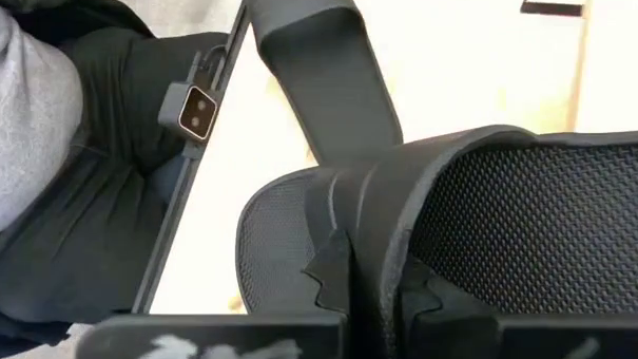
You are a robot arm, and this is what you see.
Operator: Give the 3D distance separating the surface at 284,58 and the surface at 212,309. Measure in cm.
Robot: roughly 24.4 cm
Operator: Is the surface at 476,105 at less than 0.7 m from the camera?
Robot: yes
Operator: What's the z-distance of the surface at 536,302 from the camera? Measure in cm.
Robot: Estimated at 10.7 cm.
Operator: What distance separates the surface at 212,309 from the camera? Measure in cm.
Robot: It's 31.6 cm away.
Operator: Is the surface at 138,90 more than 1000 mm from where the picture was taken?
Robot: no
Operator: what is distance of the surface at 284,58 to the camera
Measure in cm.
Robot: 32.2 cm from the camera.
